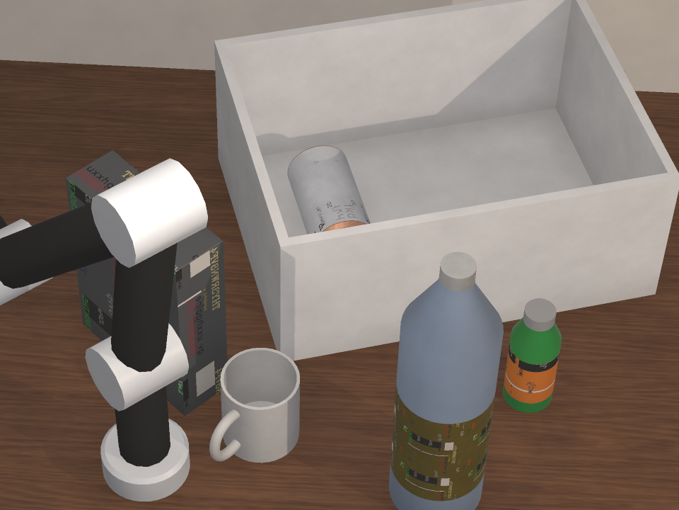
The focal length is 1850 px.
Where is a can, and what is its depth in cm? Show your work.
Location: (326, 190)
Opposite edges: (295, 200), (354, 180)
Span in pixels = √((354 − 295)² + (200 − 180)²) = 62 px
Real span ≈ 6.5 cm
Depth = focal length × real span / span in pixels = 1850 × 6.5 / 62 = 194.0 cm
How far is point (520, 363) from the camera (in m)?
1.763
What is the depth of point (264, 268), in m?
1.841
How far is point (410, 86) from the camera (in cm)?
202.3
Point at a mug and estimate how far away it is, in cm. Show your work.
Location: (258, 389)
Opposite edges: (253, 462), (257, 348)
Span in pixels = √((257 − 253)² + (462 − 348)²) = 114 px
Real span ≈ 10.9 cm
Depth = focal length × real span / span in pixels = 1850 × 10.9 / 114 = 176.9 cm
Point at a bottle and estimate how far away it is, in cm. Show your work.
Location: (445, 392)
Opposite edges: (397, 378), (495, 386)
Span in pixels = √((495 − 397)² + (386 − 378)²) = 98 px
Real span ≈ 8.6 cm
Depth = focal length × real span / span in pixels = 1850 × 8.6 / 98 = 162.3 cm
